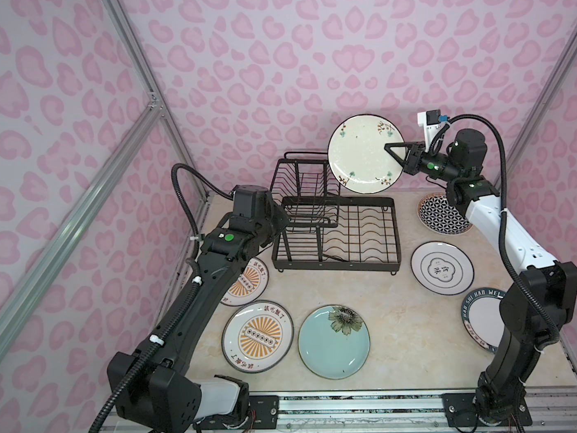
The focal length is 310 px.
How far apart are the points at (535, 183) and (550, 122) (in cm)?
19.6
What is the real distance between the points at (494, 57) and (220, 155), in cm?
94.6
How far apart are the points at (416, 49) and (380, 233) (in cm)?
57.6
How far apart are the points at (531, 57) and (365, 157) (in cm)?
57.4
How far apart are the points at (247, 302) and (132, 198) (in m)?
0.440
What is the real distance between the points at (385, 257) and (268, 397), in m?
0.524
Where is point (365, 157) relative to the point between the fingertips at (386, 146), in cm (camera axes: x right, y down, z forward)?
-5.1, 2.3, 2.1
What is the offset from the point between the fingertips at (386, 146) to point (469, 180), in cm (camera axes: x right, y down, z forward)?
15.8, 9.8, -11.8
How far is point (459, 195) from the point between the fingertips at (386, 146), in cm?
22.7
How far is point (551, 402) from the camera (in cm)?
76.4
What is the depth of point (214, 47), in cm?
85.9
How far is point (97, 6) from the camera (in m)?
0.725
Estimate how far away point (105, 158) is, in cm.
76.2
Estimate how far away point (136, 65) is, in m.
0.849
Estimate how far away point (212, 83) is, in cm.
93.3
